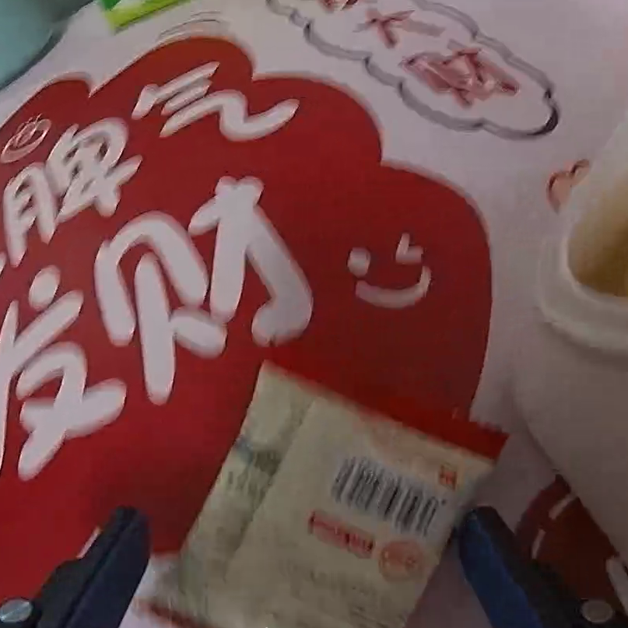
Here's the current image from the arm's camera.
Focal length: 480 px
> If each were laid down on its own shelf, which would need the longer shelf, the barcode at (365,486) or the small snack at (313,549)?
The small snack
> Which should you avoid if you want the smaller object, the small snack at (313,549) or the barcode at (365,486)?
The small snack
